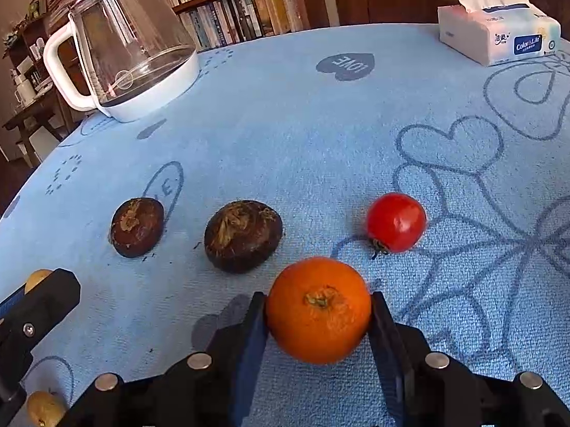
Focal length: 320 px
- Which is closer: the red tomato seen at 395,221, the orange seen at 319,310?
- The closer one is the orange.
